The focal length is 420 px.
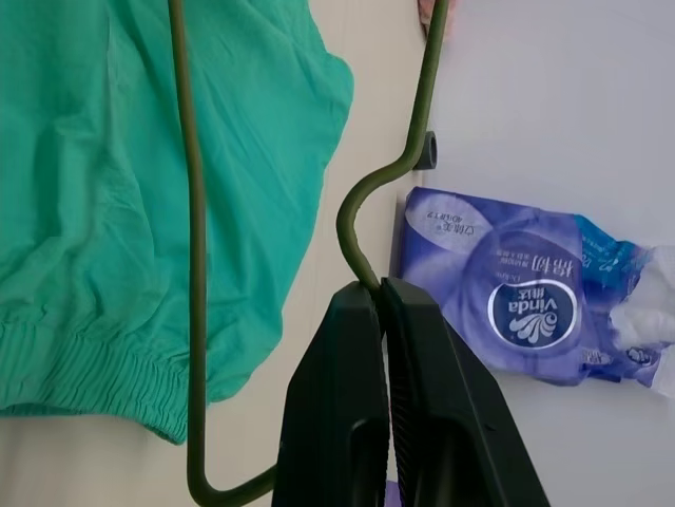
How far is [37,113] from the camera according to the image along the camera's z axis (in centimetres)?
13.9

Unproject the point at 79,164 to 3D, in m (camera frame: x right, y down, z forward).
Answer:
(-0.087, -0.031, 0.141)

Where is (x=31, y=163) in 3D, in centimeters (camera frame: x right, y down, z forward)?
(-10.0, -3.0, 13.6)

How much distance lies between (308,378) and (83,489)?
6.77 inches

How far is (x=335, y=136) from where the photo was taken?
14.34 inches

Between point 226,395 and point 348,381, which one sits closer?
point 348,381

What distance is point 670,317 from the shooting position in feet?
1.828

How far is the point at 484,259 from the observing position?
1.841ft

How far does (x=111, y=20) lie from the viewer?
0.553ft

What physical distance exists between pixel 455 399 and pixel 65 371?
146 mm

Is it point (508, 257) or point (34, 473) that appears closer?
point (34, 473)

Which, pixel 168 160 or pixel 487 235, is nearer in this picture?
pixel 168 160

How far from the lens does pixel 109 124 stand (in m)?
0.157

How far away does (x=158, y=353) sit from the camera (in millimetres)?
188

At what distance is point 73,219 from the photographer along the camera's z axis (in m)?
0.140

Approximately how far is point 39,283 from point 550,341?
1.865ft
